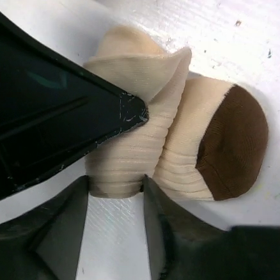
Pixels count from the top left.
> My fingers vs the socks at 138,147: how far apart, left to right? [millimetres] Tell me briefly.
Best guess: 13 millimetres to the right.
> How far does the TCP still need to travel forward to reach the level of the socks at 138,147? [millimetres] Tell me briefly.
The socks at 138,147: 11 millimetres.
